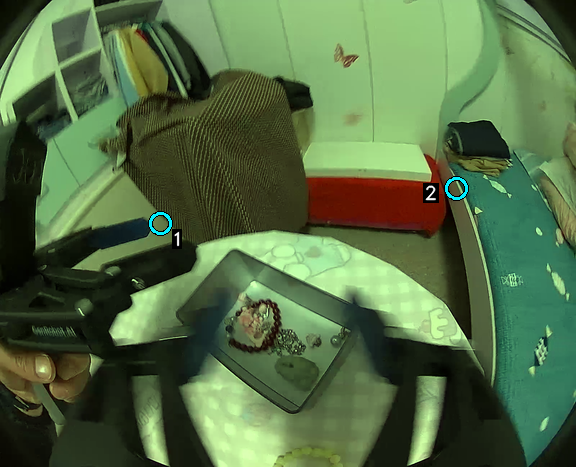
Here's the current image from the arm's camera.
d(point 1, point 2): 131.6 cm
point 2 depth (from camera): 74.3 cm
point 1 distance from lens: 87.8 cm
